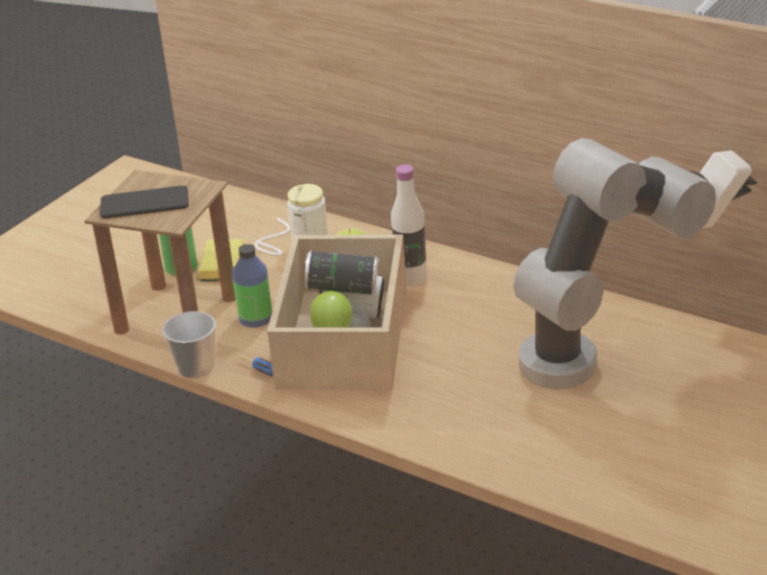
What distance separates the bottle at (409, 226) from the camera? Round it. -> 2.6 meters
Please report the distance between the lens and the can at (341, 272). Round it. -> 2.5 meters
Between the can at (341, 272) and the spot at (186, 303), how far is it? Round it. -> 0.3 meters
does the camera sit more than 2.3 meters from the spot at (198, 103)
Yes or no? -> yes
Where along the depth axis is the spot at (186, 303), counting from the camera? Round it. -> 2.5 meters
